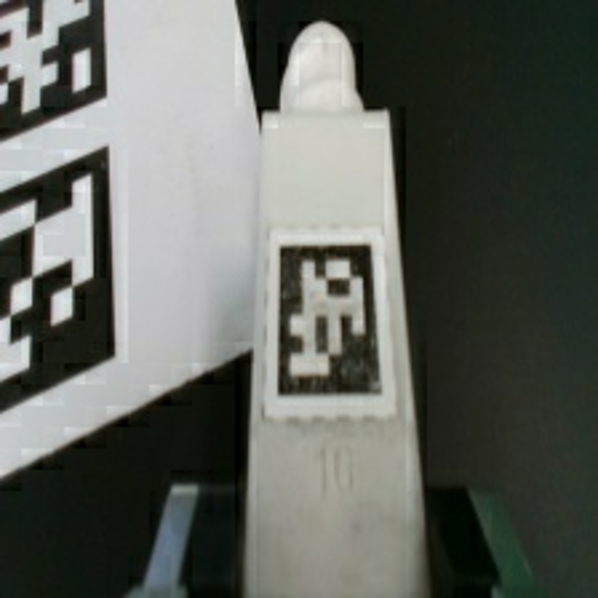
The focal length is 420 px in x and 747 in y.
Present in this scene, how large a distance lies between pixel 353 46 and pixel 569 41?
75 millimetres

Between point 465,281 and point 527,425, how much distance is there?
0.088 feet

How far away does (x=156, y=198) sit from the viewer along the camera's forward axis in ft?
0.439

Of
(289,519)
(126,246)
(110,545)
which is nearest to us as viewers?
(289,519)

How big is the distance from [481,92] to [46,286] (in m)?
0.142

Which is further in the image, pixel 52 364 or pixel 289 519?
pixel 52 364

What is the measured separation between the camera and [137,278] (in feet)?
0.410

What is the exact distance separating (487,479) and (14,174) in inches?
6.00

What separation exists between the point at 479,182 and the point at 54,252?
0.429ft

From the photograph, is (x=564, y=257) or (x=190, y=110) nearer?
(x=564, y=257)

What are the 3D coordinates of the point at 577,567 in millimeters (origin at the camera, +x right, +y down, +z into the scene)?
(63, 35, 96)

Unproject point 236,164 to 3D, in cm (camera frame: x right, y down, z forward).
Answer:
(-2.2, -2.4, 13.7)

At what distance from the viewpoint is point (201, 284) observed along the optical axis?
0.404ft

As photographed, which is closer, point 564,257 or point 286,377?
point 286,377

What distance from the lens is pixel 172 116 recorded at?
14.5cm

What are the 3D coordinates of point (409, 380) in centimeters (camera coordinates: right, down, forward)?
(1.9, 0.9, 7.5)

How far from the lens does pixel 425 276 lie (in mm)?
121

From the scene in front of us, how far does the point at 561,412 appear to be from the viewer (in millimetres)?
107

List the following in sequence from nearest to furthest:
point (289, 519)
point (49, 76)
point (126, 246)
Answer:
point (289, 519), point (126, 246), point (49, 76)

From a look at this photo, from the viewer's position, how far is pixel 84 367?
11.7 centimetres

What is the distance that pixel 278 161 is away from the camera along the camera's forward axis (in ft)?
0.280

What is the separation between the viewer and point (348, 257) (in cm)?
7.8

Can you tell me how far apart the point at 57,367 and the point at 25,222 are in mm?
35
